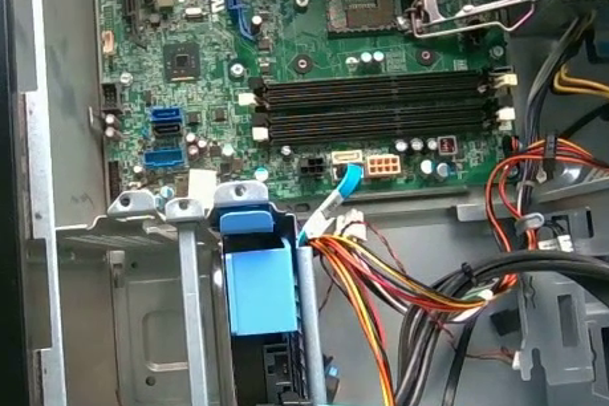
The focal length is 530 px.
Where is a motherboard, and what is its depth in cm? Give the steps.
Location: (260, 59)
Edges: (101, 52), (504, 52)
Size in the image = 504 − 101 = 403 px
Actual size ≈ 24.6 cm
Distance from the camera = focal length × actual size / size in the image = 530 × 24.6 / 403 = 32.4 cm
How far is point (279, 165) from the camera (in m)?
0.31
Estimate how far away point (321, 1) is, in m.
0.32
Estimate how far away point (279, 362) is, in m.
0.18
